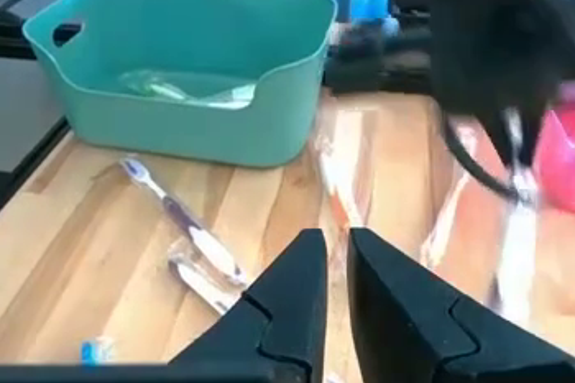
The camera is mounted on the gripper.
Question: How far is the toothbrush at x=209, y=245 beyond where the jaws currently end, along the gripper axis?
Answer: 28.4 centimeters

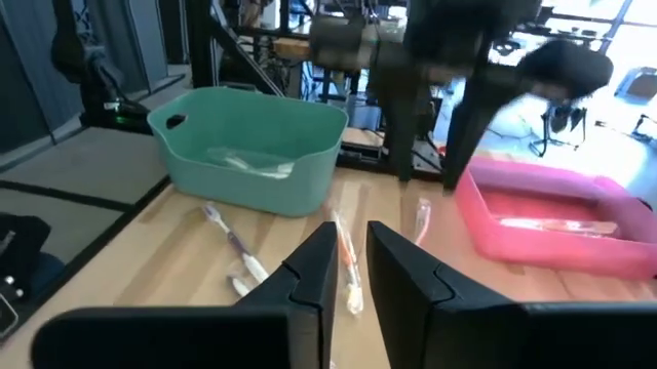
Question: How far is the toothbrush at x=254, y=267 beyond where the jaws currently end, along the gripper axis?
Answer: 24.6 centimeters

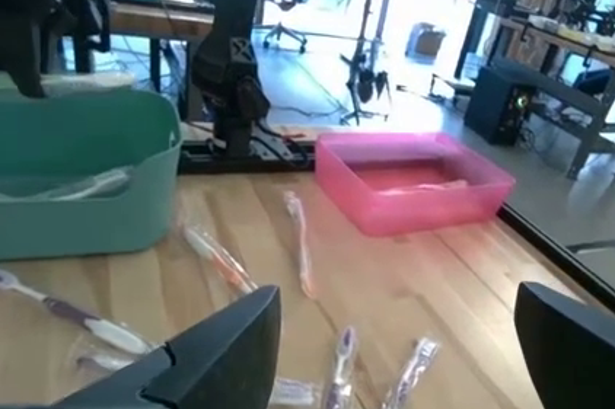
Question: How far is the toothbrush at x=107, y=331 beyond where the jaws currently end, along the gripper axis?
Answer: 23.8 centimeters

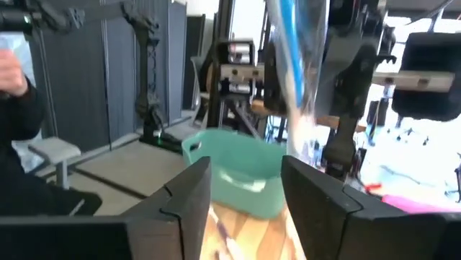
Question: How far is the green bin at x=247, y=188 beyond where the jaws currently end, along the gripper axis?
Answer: 32.2 centimeters

